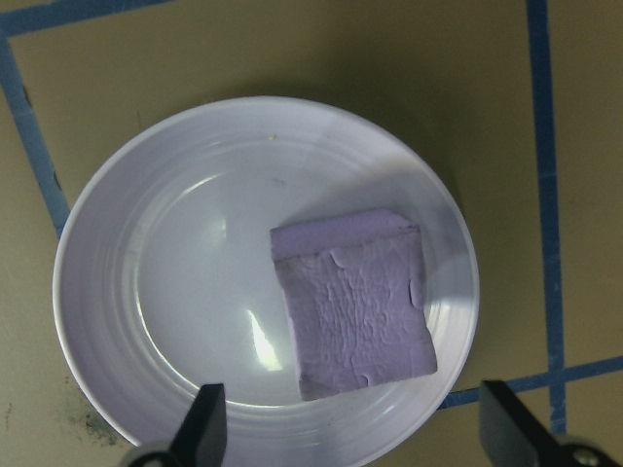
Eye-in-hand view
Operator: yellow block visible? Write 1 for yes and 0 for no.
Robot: 0
Operator: Give a pixel on a purple block, and its distance along the optical axis in cm.
Robot: [356, 302], 17.5 cm
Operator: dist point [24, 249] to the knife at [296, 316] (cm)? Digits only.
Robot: No knife in this image
